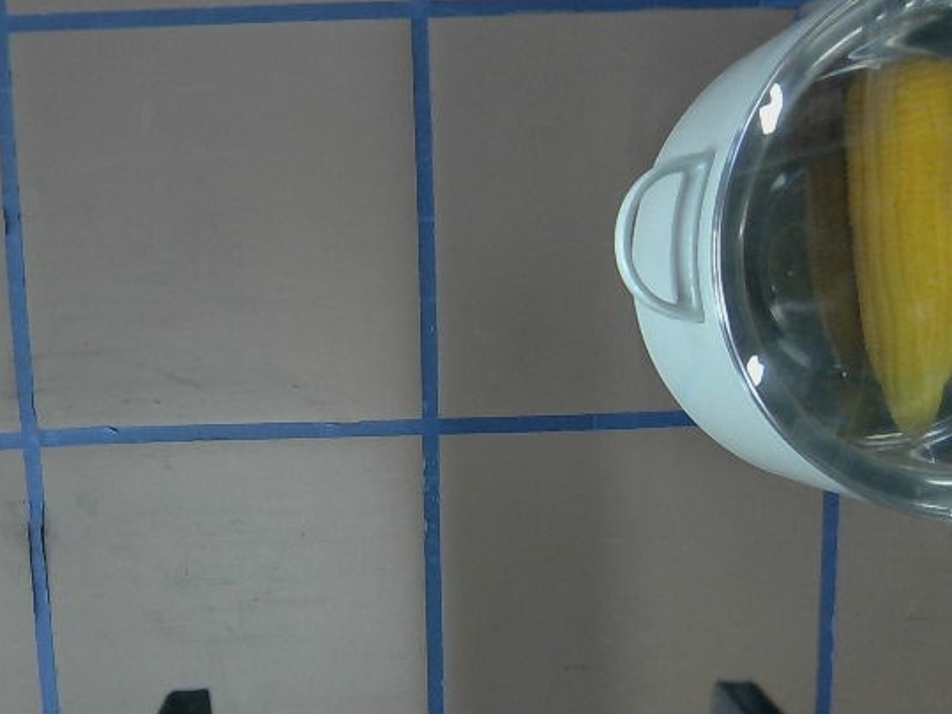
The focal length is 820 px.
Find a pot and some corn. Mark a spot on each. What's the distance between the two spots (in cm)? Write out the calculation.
Pot: at (726, 212), depth ≈ 34.9 cm
Corn: at (899, 106), depth ≈ 37.9 cm
Offset across the image ≈ 10.9 cm
Depth offset = 37.9 − 34.9 = 3.0 cm
Straight-line distance = √(offset across the image² + depth offset²) = √(10.9² + 3.0²) = 11.3 cm
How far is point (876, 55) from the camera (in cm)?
37.1
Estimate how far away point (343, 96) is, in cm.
46.7
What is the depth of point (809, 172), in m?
0.42
